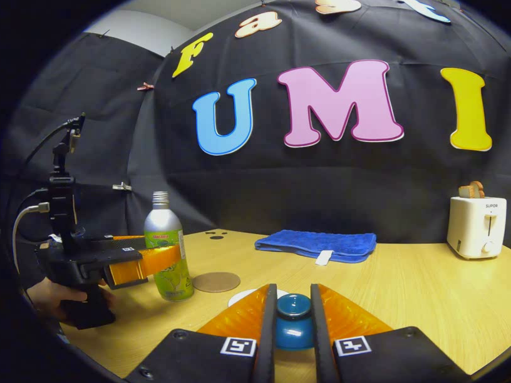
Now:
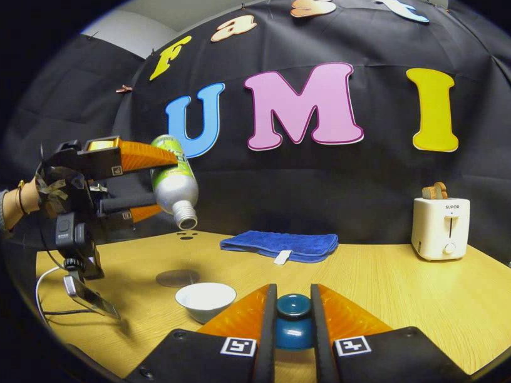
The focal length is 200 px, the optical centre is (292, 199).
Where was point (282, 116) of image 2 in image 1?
[320, 113]
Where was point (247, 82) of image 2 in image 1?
[281, 78]
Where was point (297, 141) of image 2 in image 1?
[337, 138]
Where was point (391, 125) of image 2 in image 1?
[430, 123]
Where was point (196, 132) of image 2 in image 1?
[227, 128]
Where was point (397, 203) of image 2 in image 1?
[435, 202]
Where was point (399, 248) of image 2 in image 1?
[436, 247]
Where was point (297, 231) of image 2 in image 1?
[334, 230]
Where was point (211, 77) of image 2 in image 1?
[240, 72]
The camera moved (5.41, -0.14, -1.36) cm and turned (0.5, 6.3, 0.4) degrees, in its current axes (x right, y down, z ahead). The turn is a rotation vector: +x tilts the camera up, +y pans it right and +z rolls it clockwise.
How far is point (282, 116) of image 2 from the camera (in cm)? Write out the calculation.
Match in image 1: (320, 113)
Lens distortion: too large to triangulate
Depth by eye ≈ 60.5 cm
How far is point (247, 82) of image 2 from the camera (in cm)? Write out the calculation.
Match in image 1: (281, 78)
Lens distortion: too large to triangulate
Depth by eye ≈ 61.8 cm
